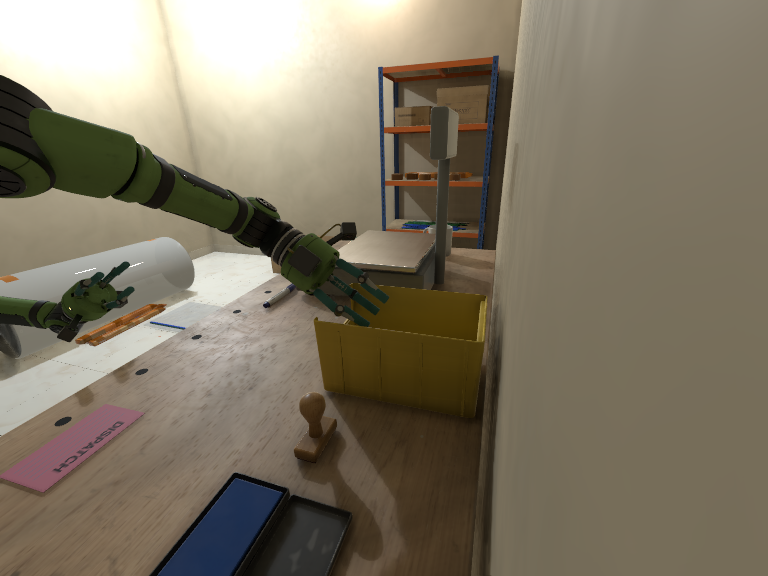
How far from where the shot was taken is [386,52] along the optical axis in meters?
3.031

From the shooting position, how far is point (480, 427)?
458mm

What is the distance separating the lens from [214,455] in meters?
0.425

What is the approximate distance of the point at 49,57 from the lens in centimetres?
270.2

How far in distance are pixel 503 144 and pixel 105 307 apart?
3.102 metres

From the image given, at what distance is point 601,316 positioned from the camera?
2.63 inches

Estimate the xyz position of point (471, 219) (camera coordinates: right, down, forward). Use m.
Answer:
(0.852, -0.667, 3.339)

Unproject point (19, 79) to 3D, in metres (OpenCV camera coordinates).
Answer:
(-2.712, -1.551, 2.550)

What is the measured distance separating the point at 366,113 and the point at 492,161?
1274 mm

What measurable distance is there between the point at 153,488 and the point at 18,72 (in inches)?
147.18

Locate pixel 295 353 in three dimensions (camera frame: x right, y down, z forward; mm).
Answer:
(-163, 121, 632)

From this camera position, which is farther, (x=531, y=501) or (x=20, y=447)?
(x=20, y=447)

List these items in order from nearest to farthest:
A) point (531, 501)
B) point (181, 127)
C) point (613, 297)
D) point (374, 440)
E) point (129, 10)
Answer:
point (613, 297) < point (531, 501) < point (374, 440) < point (129, 10) < point (181, 127)

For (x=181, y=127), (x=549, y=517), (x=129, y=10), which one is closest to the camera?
(x=549, y=517)

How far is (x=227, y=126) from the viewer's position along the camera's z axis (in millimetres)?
3774

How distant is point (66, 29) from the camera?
2.787 meters

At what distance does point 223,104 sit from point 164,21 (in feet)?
3.170

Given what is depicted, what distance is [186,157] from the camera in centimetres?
396.0

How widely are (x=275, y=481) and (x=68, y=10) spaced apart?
4225 millimetres

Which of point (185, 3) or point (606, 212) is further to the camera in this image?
point (185, 3)

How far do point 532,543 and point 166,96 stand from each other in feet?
15.630

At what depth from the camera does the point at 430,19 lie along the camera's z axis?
2.842 meters

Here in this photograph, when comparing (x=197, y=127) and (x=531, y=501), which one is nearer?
(x=531, y=501)
